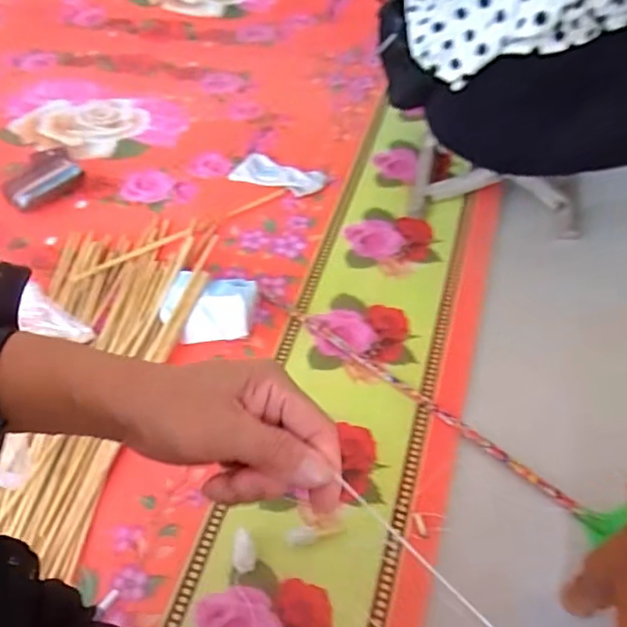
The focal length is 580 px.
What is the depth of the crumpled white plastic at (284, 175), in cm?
115.6
